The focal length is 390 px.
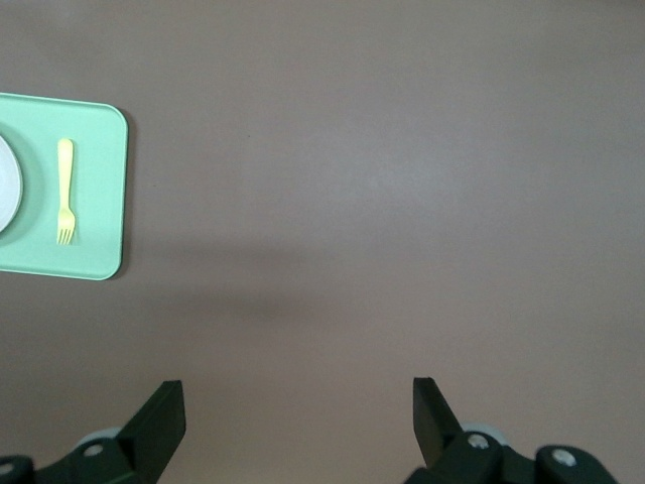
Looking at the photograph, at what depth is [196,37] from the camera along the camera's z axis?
569 millimetres

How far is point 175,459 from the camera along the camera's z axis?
63.6cm

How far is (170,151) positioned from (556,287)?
2.071ft

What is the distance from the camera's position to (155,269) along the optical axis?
604mm

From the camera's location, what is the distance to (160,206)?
1.950ft

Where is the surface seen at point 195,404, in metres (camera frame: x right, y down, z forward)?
(-0.210, 0.260, 0.626)

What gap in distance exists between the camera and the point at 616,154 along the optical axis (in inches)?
23.02

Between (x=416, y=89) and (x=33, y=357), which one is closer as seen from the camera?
(x=416, y=89)

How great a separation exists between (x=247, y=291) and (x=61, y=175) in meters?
0.331

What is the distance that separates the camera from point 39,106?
1.895 feet

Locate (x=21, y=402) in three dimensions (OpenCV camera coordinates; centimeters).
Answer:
(-49.1, 25.8, 62.6)

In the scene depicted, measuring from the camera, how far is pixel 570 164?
0.587 meters

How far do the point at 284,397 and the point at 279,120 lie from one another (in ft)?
1.423

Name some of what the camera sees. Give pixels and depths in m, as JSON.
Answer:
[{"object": "fork", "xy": [65, 193], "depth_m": 0.589}, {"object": "tray", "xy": [96, 183], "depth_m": 0.588}]

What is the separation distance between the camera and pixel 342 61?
0.573 meters

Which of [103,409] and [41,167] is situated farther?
[103,409]

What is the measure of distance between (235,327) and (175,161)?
27.0 centimetres
